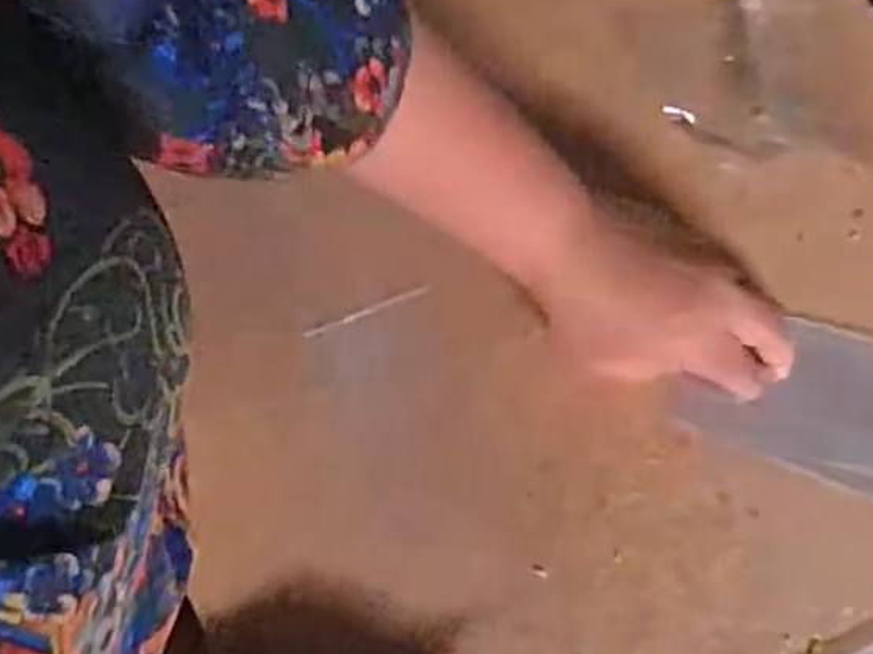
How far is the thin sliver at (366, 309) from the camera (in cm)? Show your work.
Endpoints: (304, 339), (429, 291)
Real size ~ 6.5 cm
Size in pixels = sqrt((429 - 304)**2 + (339 - 291)**2) = 134 px
Focal length ~ 1000 px
Distance from the camera = focal length * real size / size in pixels = 1000 * 6.5 / 134 = 48.5 cm
